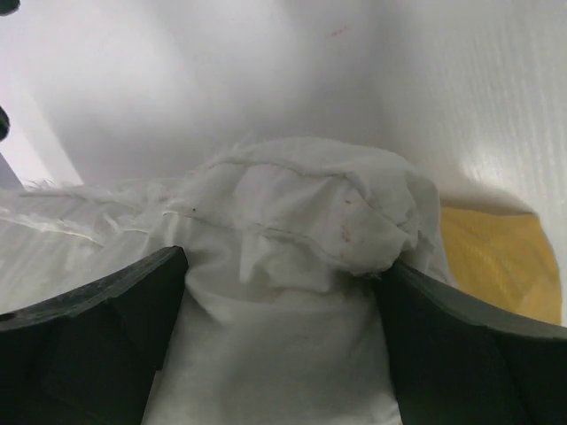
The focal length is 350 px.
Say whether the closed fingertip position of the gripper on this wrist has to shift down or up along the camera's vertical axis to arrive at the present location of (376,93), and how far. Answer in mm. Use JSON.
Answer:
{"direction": "up", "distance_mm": 91}

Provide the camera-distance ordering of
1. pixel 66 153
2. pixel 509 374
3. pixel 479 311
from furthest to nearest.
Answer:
1. pixel 66 153
2. pixel 479 311
3. pixel 509 374

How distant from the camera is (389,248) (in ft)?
0.375

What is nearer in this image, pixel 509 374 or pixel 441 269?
pixel 509 374

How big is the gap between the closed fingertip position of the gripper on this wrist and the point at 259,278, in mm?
30

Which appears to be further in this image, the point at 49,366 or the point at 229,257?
the point at 229,257

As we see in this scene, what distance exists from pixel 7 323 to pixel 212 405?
6.7 centimetres

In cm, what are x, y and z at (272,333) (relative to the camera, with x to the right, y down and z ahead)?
(-0.5, 4.0, 11.5)

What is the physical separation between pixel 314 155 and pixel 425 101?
110mm

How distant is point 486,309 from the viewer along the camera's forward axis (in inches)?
3.28

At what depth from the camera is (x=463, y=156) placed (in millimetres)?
208

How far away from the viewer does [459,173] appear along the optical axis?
0.213 meters

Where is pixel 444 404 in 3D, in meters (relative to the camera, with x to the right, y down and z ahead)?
(0.036, 0.045, 0.080)

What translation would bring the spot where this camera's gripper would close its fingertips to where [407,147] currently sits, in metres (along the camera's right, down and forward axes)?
(0.081, -0.058, 0.072)

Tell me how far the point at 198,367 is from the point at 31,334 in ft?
0.206

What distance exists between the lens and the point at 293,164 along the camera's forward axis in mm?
130

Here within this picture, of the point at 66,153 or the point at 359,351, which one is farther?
the point at 66,153

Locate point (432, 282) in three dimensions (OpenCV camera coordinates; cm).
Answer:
(4.4, 2.1, 10.4)

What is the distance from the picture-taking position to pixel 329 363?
0.115 meters

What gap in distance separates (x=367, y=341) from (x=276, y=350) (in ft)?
0.106

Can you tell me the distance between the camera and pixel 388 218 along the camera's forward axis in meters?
0.118

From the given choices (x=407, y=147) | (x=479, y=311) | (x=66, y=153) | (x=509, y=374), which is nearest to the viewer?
(x=509, y=374)

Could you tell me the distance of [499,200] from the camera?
208 mm

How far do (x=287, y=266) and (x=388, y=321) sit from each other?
0.042 metres

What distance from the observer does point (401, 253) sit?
12.4cm

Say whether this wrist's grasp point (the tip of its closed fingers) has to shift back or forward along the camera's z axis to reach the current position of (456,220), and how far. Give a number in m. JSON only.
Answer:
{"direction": "forward", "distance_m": 0.068}

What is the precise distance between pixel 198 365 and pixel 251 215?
0.179 feet
